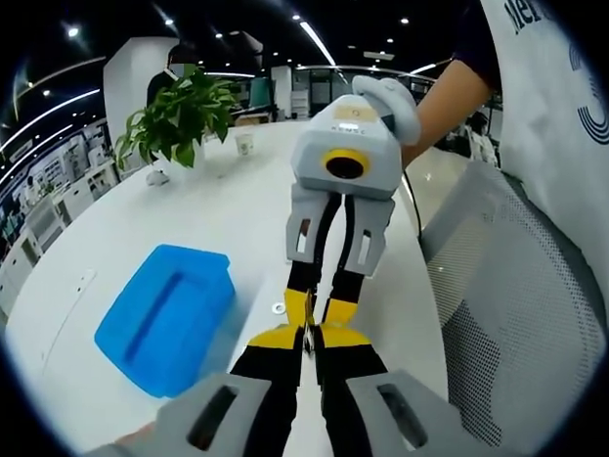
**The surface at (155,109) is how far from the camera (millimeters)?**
384 mm

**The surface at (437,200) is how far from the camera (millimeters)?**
1951 mm

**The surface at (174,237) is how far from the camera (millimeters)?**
333 mm

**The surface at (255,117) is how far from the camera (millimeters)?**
2586 mm

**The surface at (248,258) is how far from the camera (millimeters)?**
286 mm

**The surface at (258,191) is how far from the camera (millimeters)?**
462 mm

